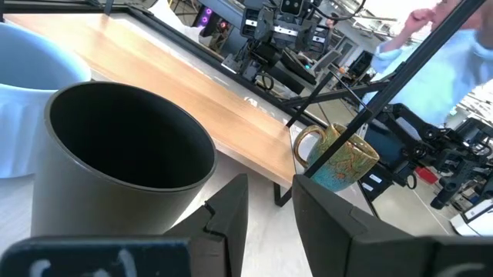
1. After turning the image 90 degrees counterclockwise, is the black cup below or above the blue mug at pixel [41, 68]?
above
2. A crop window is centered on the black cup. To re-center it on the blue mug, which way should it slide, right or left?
left
